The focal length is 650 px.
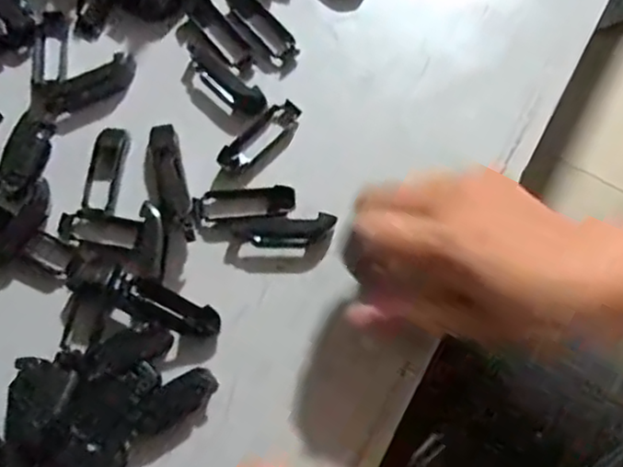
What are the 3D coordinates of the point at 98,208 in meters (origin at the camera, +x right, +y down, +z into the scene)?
(-0.114, -0.014, 0.348)

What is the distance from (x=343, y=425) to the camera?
32.8cm

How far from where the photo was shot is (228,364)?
0.336 metres

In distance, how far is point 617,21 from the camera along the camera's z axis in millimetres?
999

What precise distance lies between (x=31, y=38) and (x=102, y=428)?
22.7cm

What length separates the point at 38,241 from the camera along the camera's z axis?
34.6 cm

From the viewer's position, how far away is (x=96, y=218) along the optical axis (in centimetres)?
34.7

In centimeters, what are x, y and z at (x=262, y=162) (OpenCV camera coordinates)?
(-2.7, -4.0, 36.6)

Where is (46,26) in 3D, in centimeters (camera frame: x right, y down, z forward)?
(-15.6, -12.2, 38.2)

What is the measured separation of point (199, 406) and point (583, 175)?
2.586 feet

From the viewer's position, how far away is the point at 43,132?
0.352 meters

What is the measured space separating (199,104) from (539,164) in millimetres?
696

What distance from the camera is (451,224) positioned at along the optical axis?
27.3 cm

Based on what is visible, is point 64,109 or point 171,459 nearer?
point 171,459

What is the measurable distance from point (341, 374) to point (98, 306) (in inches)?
5.12

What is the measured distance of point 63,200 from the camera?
0.350m

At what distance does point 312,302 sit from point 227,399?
66 millimetres

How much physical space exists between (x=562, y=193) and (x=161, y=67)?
2.407 ft

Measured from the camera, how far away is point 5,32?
379mm

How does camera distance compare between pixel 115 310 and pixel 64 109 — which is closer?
pixel 115 310
